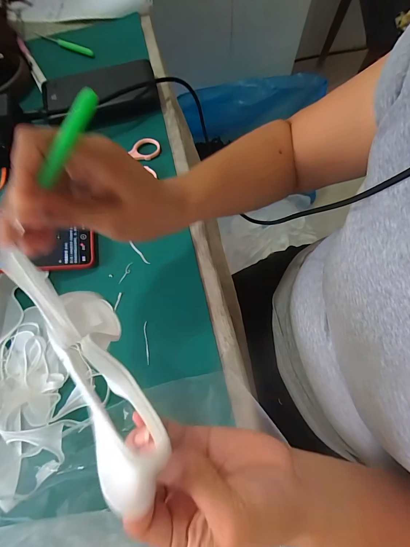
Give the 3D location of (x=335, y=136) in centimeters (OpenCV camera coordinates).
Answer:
(13.5, -14.2, 29.1)

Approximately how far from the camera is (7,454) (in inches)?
11.40

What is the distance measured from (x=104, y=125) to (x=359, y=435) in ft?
1.630

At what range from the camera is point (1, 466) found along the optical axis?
0.934ft

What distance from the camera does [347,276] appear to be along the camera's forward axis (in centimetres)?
24.6

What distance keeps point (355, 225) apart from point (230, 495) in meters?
0.227

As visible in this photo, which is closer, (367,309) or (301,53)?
(367,309)

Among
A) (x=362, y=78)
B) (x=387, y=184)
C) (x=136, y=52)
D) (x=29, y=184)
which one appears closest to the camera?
(x=29, y=184)

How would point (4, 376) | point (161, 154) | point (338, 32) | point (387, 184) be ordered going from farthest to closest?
point (338, 32) → point (161, 154) → point (4, 376) → point (387, 184)

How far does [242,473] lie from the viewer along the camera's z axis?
17.2cm

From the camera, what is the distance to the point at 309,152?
30.9cm

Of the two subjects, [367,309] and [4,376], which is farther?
[4,376]

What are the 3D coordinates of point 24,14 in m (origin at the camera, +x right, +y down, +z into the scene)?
(-0.299, -0.428, 0.464)

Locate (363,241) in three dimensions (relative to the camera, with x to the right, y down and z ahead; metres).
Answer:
(0.134, -0.027, 0.237)

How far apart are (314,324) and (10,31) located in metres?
0.578

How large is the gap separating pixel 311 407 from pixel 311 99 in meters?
1.049

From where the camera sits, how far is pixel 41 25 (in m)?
0.448

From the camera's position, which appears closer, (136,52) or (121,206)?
(121,206)

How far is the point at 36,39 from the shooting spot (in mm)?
441

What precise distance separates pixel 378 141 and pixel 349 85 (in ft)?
0.312

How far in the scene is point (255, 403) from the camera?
0.946 feet

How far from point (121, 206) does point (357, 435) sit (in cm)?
33.1

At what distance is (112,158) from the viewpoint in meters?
0.179
